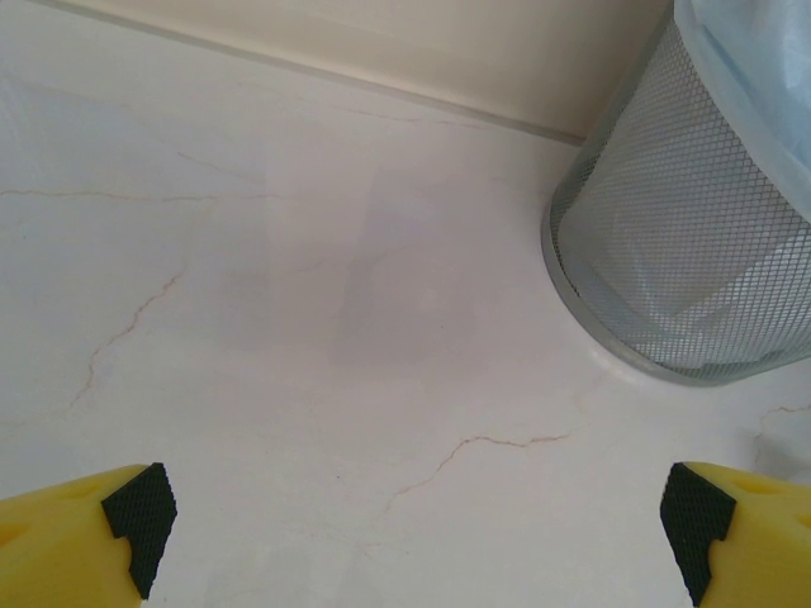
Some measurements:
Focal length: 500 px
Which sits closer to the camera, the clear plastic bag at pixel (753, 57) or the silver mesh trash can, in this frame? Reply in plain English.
The clear plastic bag, it seems.

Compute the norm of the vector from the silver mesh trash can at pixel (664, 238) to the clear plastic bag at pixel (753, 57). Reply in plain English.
Around 4.2 in, point to point.

